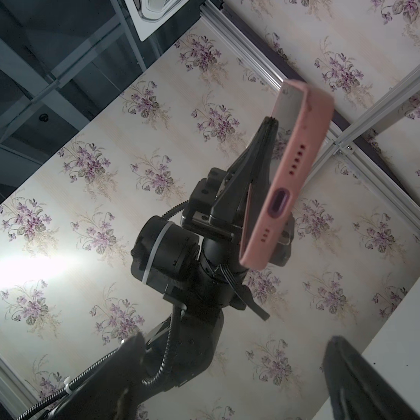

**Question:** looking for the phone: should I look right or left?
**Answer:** right

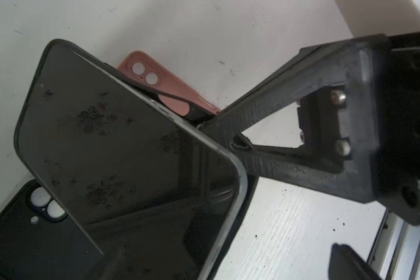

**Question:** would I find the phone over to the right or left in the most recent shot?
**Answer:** left

